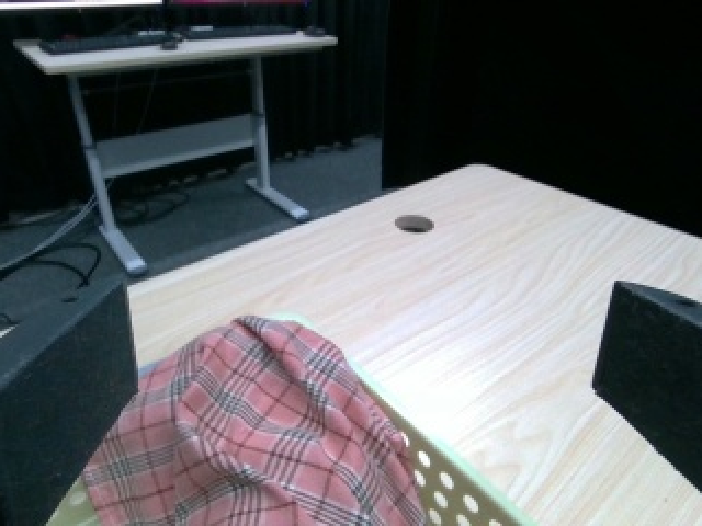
[request] the depth at the point at column 102, row 424?
[reply] 0.08 m, roughly.
[request] Based on this photo, what's the distance between the point at column 167, row 141 and the point at column 268, row 73?
[reply] Just about 0.72 m.
[request] Does the point at column 139, row 158 appear closer to the camera than the point at column 268, row 73 in this picture?
[reply] Yes.
[request] camera to the point at column 628, row 428 distance pls
[reply] It's roughly 0.36 m from the lens.
[request] Quick one: depth of the point at column 275, row 389?
[reply] Close to 0.25 m.
[request] Of the point at column 310, row 97 and the point at column 167, row 141, which is a longer way from the camera?
[reply] the point at column 310, row 97
[request] Distance from the point at column 628, row 428 to the point at column 310, row 97?
[reply] approx 2.53 m
